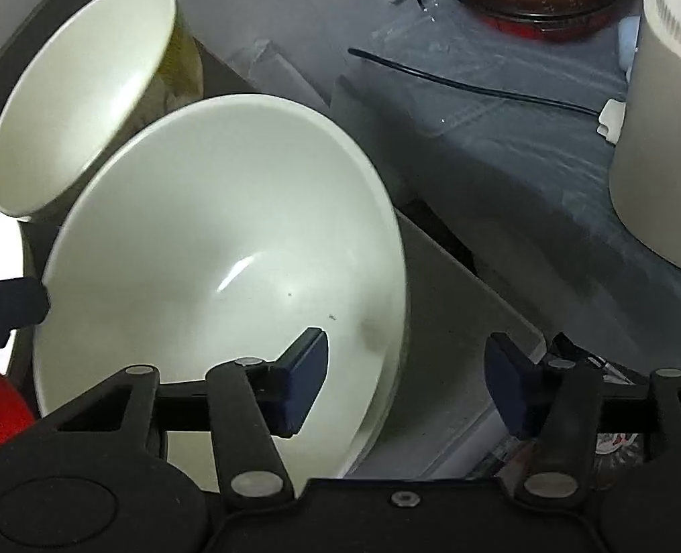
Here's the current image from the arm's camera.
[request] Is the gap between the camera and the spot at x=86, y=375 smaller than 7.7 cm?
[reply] No
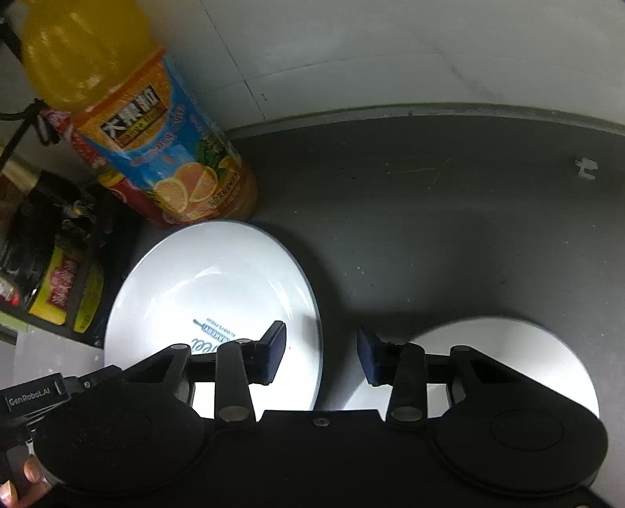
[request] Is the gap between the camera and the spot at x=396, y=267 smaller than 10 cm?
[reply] No
